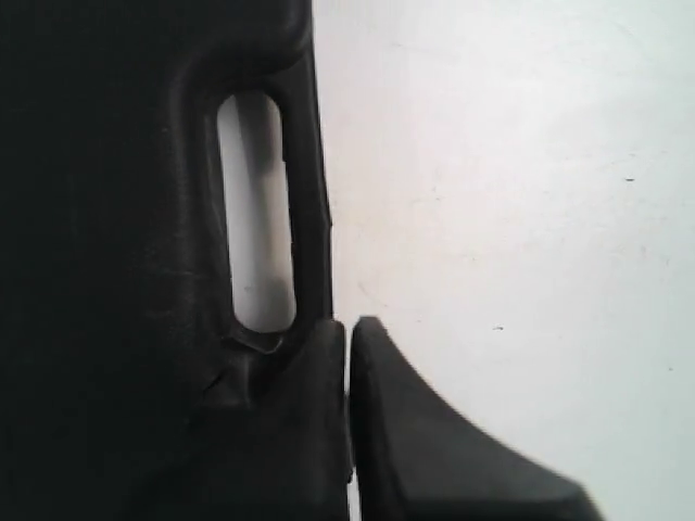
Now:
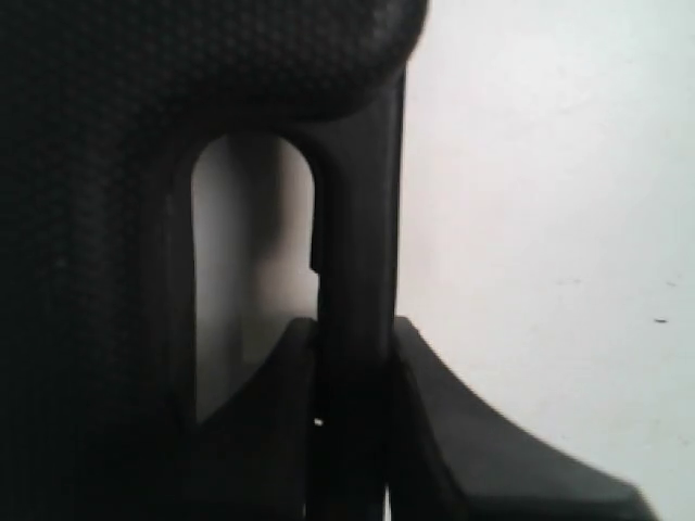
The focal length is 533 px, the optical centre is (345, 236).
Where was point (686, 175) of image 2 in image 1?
[637, 80]
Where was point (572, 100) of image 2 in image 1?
[554, 44]
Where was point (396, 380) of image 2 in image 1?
on the gripper
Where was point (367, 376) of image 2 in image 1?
on the gripper
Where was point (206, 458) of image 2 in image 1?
on the gripper
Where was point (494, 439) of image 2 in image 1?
on the gripper
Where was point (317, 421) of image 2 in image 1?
on the gripper
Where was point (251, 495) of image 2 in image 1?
on the gripper
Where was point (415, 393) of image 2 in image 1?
on the gripper
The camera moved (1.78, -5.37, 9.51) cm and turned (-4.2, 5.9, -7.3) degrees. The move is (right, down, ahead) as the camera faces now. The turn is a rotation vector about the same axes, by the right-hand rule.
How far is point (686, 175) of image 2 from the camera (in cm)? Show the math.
Same point in image 1: (637, 80)
Lens distortion: small
Corrected for the turn = (637, 80) rotated by (4.2, -5.9, 7.3) degrees = (594, 80)
Disparity in y = 80 − 175 = -95 px
Pixels from centre = 80 − 236 = -156 px
Depth = (focal length × move down − pixels from centre × move ahead) / disparity = (533 × (-5.37) − (-156) × 9.51) / (-95) = (-2862.21 − (-1483.56)) / (-95) = -1378.65 / (-95) = 14.5 cm
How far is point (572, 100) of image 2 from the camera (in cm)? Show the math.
Same point in image 1: (554, 44)
Lens distortion: small
Corrected for the turn = (554, 44) rotated by (4.2, -5.9, 7.3) degrees = (522, 31)
Disparity in y = 31 − 100 = -69 px
Pixels from centre = 31 − 236 = -205 px
Depth = (focal length × move down − pixels from centre × move ahead) / disparity = (533 × (-5.37) − (-205) × 9.51) / (-69) = (-2862.21 − (-1949.55)) / (-69) = -912.66 / (-69) = 13.2 cm
